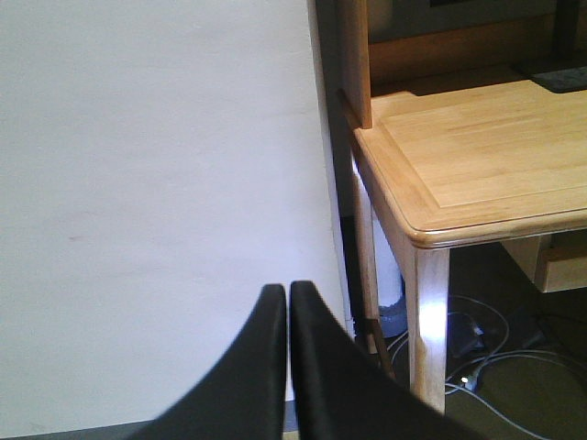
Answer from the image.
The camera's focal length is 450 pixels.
Operator: Q: distance between the point at x=558, y=401 and the point at x=408, y=174, in centimetres? No need to be exact. Leave out the unit.
Robot: 90
Operator: Could you estimate how far the point at x=339, y=280 is from the camera, in centimetres? No need to be exact. Leave out the unit.
Robot: 88
Operator: The point at x=437, y=124 is how far from the camera, in centimetres? No need to be exact. Leave out the unit.
Robot: 70
